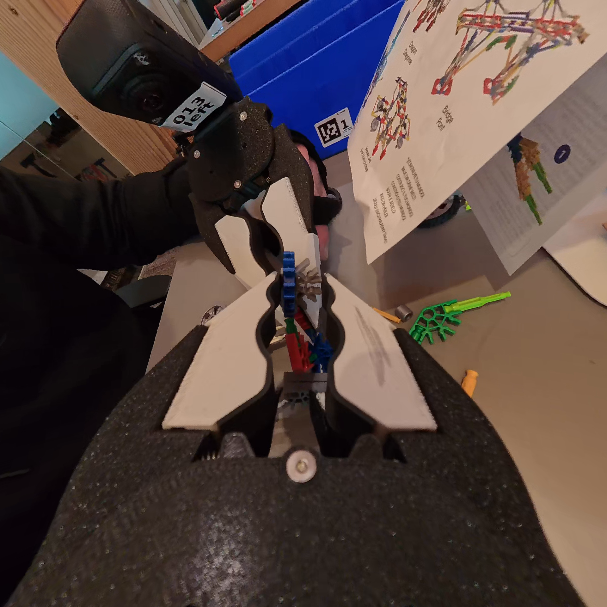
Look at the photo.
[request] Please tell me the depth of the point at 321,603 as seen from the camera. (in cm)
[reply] About 3.6 centimeters.
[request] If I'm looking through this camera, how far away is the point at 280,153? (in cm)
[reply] Somewhere near 16.6 centimeters.
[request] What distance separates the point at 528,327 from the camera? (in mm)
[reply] Approximately 152 millimeters.
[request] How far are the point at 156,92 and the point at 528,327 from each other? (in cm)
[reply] I'd say 24.0 centimeters.
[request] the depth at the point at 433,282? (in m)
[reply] I'd say 0.191 meters.
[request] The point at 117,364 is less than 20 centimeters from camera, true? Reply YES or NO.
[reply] NO
